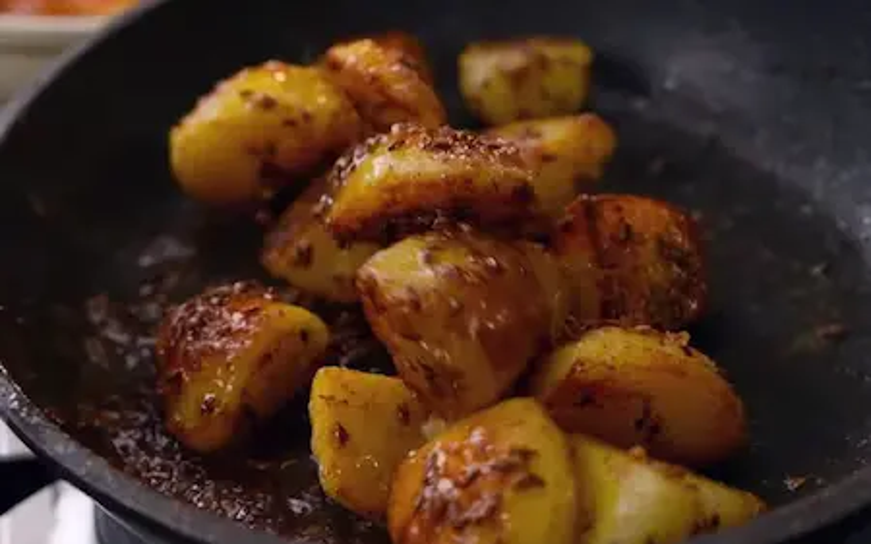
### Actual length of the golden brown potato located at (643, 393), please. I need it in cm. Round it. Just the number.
5

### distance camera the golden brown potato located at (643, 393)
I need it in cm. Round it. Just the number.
47

